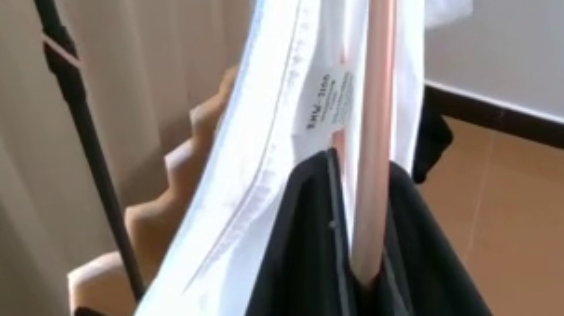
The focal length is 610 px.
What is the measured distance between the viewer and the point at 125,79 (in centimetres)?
122.1

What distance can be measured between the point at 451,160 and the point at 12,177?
1.144 meters

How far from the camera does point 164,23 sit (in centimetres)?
131.8

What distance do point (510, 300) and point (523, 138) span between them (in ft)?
1.827

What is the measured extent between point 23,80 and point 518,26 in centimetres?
118.1

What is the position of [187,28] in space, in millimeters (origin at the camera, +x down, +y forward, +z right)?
(-300, 1452, -217)

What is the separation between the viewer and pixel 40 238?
3.507 feet

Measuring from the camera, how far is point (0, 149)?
943mm

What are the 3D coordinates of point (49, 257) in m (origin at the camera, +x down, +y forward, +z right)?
(0.185, 1.131, -0.427)

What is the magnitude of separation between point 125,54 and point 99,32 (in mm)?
83

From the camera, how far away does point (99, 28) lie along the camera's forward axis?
1111 millimetres

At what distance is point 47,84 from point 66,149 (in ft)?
0.489

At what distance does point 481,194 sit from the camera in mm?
1597

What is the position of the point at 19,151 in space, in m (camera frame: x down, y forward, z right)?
(-0.010, 1.037, -0.436)

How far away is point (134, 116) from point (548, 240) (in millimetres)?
1039

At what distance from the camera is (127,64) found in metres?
1.207

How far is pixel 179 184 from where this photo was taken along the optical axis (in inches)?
62.41

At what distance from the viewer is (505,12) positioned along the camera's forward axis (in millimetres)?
1541
